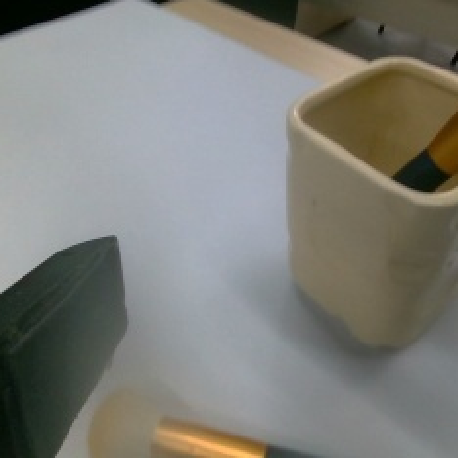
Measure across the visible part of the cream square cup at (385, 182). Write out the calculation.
True span: about 12.9 cm
Edges: (319, 305), (446, 71)
Span in pixels = sqrt((446 - 319)^2 + (305 - 71)^2) = 266 px
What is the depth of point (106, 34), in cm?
47.6
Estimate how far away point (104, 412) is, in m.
0.197
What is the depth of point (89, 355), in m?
0.069
